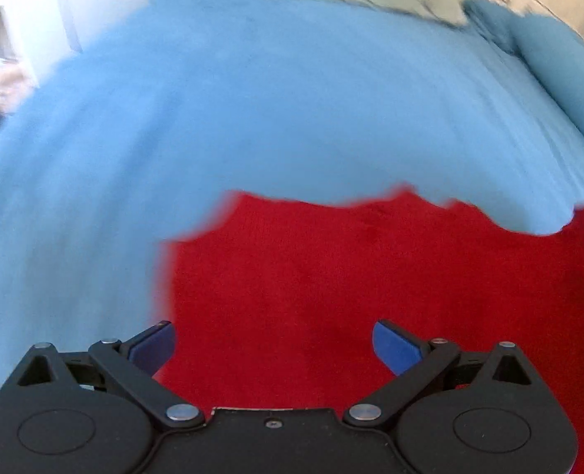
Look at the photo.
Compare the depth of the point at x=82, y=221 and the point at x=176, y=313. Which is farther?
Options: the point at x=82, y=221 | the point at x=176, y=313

the point at x=82, y=221

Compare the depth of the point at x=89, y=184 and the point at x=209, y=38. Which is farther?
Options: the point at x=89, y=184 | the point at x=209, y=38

the point at x=209, y=38

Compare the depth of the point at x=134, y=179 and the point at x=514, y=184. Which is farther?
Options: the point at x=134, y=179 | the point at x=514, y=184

the point at x=514, y=184

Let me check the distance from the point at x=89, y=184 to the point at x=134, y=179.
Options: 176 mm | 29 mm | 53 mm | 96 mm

53 mm

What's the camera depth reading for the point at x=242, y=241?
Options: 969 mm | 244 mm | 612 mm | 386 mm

244 mm

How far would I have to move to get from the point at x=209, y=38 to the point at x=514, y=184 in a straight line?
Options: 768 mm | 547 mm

547 mm

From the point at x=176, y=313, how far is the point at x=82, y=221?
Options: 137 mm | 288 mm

137 mm

